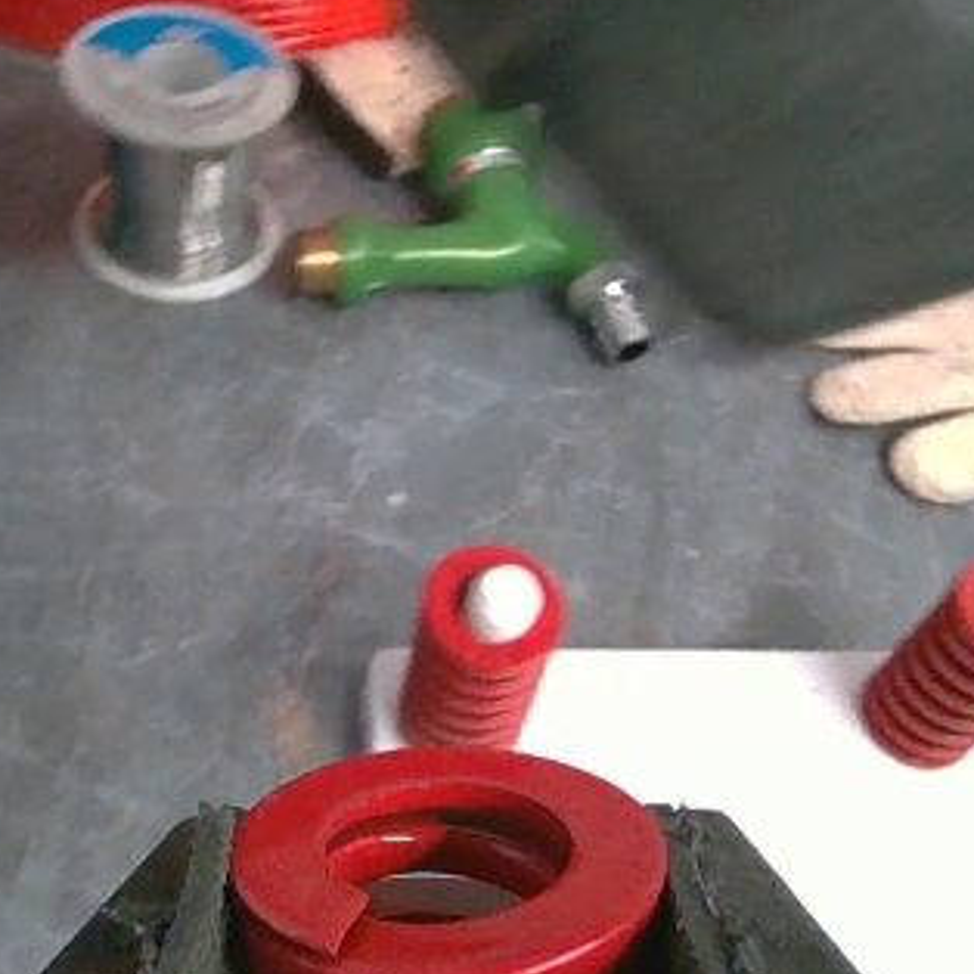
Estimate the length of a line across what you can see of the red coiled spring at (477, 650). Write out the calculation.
Physical span: about 2.7 cm
Edge pixels: (417, 637), (544, 665)
Apparent span = sqrt((544 - 417)^2 + (665 - 637)^2) = 130 px
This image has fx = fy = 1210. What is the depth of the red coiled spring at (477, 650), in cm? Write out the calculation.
Distance from the camera = focal length * physical span / apparent span = 1210 * 2.7 / 130 = 25.1 cm
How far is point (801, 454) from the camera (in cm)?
38.9
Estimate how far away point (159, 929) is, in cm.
7.5
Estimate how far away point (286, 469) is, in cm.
35.0
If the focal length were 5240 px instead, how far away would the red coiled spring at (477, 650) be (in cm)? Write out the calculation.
Distance from the camera = focal length * physical span / apparent span = 5240 * 2.7 / 130 = 108.8 cm
